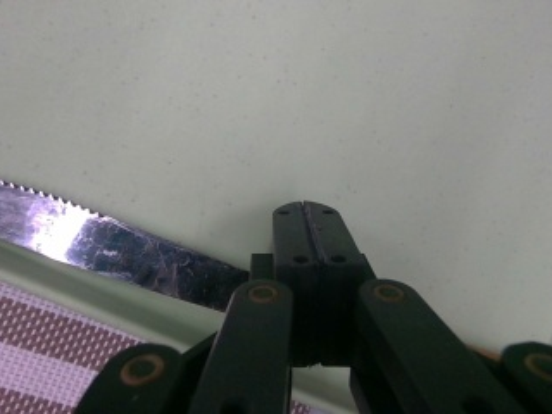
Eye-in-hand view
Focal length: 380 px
measured depth of the surface at (325, 73) (cm): 13
camera-to-surface at (33, 100) distance (cm): 11
Euclidean distance the surface at (483, 159) to the surface at (328, 150) (cm): 6
camera-to-surface at (376, 99) distance (cm): 13
the surface at (328, 150) z-depth (cm): 13
